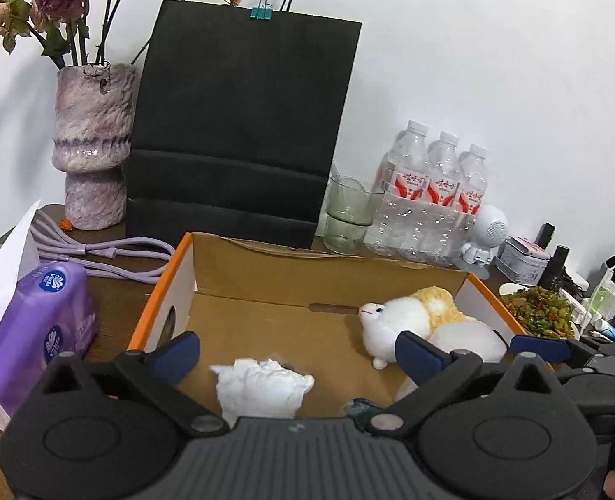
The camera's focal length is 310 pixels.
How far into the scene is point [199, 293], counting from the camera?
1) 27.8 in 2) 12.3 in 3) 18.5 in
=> 2
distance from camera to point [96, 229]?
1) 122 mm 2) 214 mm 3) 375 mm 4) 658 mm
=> 3
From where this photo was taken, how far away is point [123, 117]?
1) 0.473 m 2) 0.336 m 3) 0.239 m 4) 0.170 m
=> 2
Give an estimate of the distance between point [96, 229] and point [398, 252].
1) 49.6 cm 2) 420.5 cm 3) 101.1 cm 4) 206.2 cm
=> 1
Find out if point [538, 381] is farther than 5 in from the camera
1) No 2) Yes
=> 1
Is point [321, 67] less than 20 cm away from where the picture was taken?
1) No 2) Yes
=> 1
